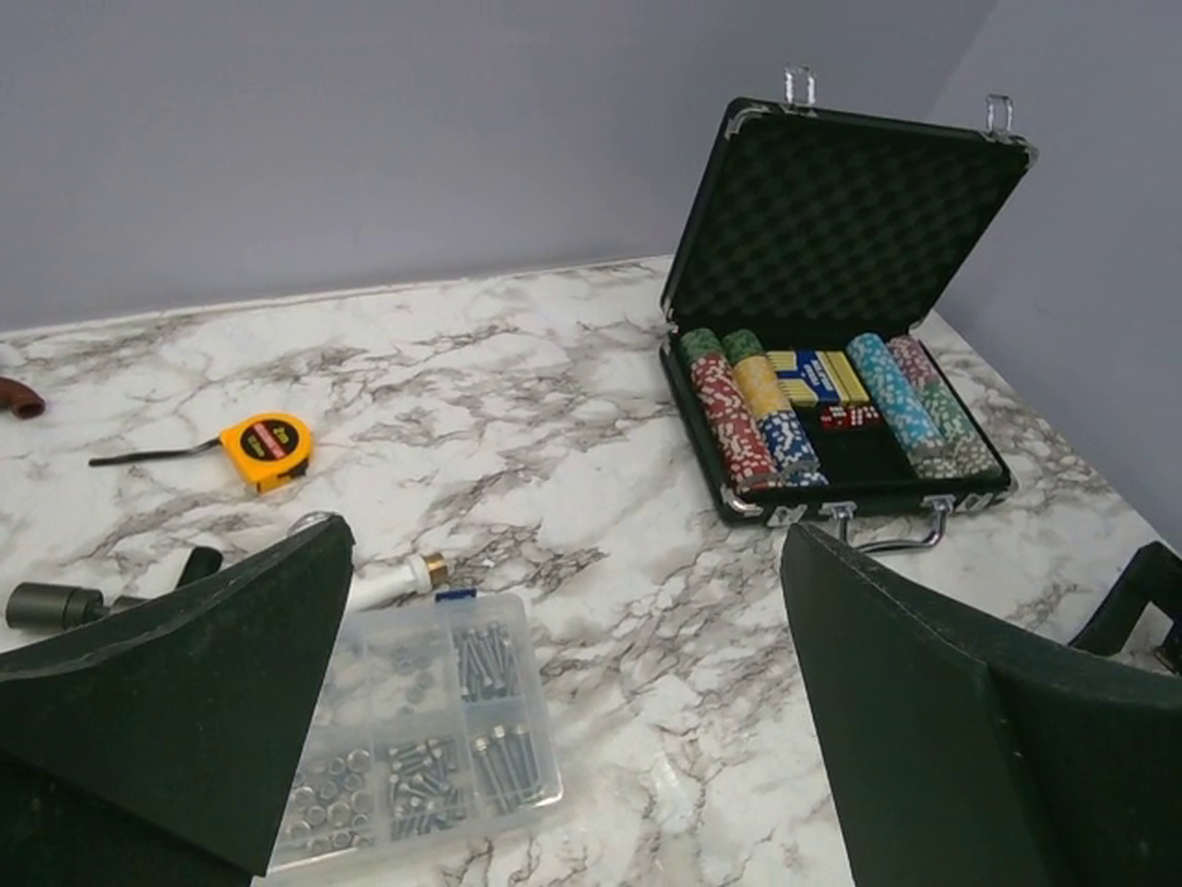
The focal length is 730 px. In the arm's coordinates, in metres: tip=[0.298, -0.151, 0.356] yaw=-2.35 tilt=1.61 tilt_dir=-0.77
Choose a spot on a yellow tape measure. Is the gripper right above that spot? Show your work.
Yellow tape measure: at (268, 448)
Where the gripper would land: below the image
Error right in the image: about -0.169 m
Error up in the image: about 0.268 m
Image right, in the arm's axes = (cos(yaw), sin(yaw)) = (cos(-2.35), sin(-2.35)) = (-0.703, -0.711)
Image up, in the arm's axes = (-sin(yaw), cos(yaw)) = (0.711, -0.703)
Move = error right * image right + error up * image up = -0.169 * (-0.703, -0.711) + 0.268 * (0.711, -0.703) = (0.309, -0.068) m
Target = tip + move = (0.298, -0.151) + (0.309, -0.068) = (0.607, -0.219) m
Distance to move = sqrt(0.309^2 + (-0.068)^2) = 0.316 m
Lined up (within 0.02 m)? 0.316 >= 0.02, so no
